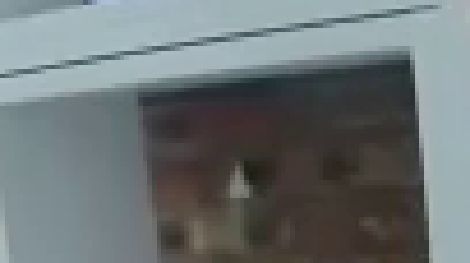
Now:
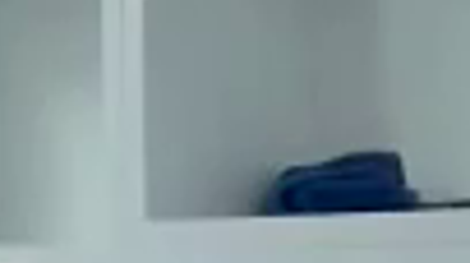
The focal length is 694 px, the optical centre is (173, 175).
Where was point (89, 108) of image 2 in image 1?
out of view
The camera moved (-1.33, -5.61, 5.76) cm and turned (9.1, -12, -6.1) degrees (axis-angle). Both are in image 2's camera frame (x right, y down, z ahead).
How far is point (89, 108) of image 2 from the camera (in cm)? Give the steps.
Same point in image 1: out of view, so can't triangulate
Depth by eye ≈ 73.9 cm
